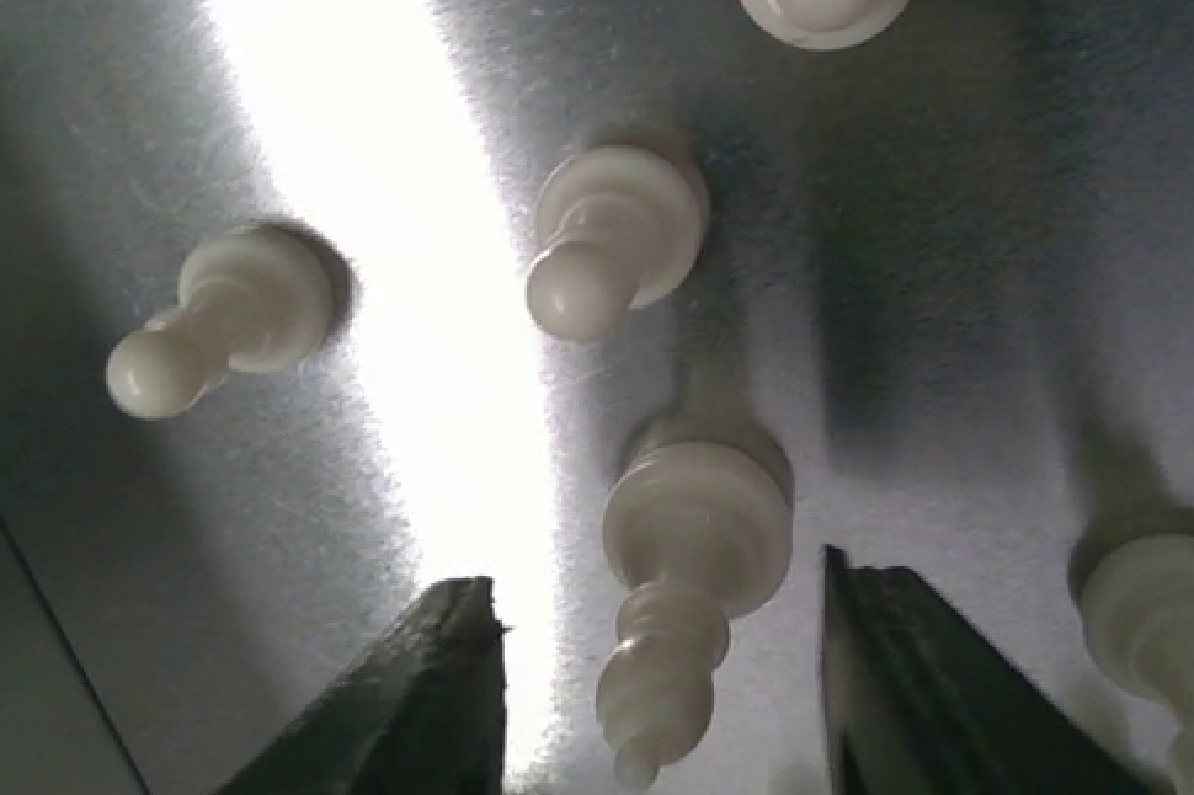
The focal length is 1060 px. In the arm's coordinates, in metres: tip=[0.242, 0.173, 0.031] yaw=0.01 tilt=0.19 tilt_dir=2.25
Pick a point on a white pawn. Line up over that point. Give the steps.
White pawn: at (247, 323)
Going straight down, the gripper lands at: (683, 633)
Gap right in the image: about -0.044 m
Gap up in the image: about 0.024 m
Image right, in the arm's axes = (cos(yaw), sin(yaw)) = (cos(0.01), sin(0.01)) = (1.000, 0.010)
Image up, in the arm's axes = (-sin(yaw), cos(yaw)) = (-0.010, 1.000)
Move = gap right * image right + gap up * image up = -0.044 * (1.000, 0.010) + 0.024 * (-0.010, 1.000) = (-0.044, 0.024) m
Goal = tip + move = (0.242, 0.173) + (-0.044, 0.024) = (0.198, 0.197) m
Length of the move = sqrt((-0.044)^2 + 0.024^2) = 0.050 m
Already lined up (within 0.02 m)? 0.050 >= 0.02, so no
